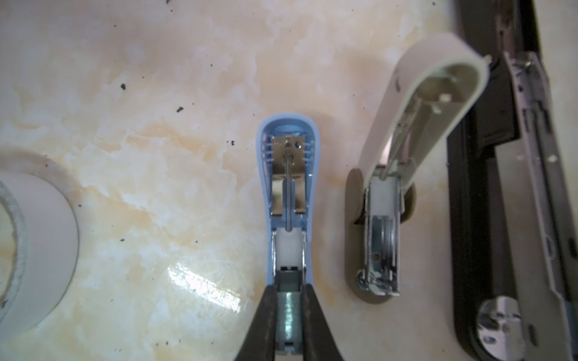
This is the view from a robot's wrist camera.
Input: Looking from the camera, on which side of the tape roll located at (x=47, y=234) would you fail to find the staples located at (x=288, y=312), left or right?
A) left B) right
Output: A
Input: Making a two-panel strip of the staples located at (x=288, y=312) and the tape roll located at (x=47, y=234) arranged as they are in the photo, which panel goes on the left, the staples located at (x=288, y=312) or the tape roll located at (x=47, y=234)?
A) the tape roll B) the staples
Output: A
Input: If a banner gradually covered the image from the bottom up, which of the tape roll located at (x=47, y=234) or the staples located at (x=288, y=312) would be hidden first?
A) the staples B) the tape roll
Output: A
